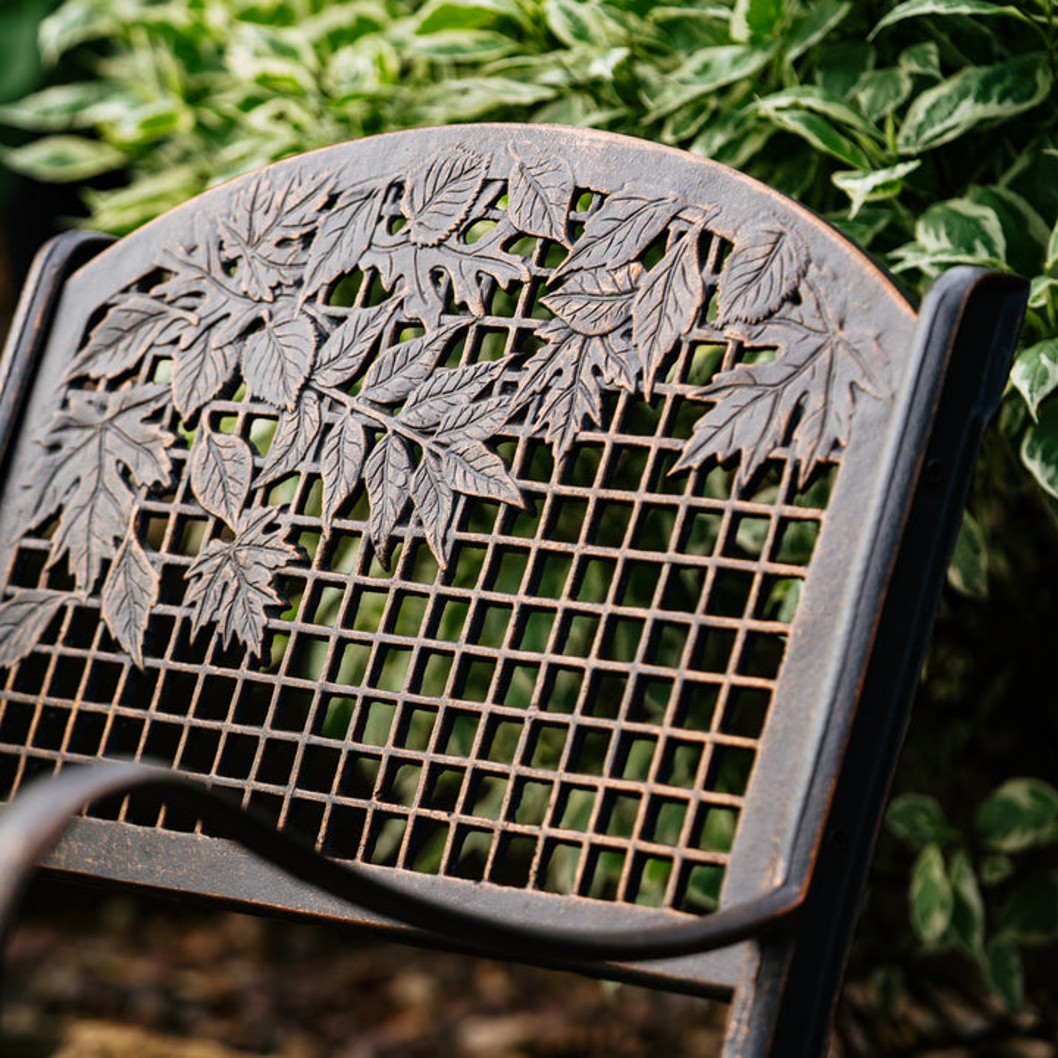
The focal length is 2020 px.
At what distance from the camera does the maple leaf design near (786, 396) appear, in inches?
Around 35.4 inches.

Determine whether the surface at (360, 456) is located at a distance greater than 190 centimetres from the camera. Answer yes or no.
No

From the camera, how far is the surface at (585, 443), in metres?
Approximately 0.950 metres.

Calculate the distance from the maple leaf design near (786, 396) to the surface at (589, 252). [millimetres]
It's about 129 millimetres.

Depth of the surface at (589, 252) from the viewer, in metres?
0.972 metres from the camera.

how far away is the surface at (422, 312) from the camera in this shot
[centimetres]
I'd estimate 100.9 centimetres.

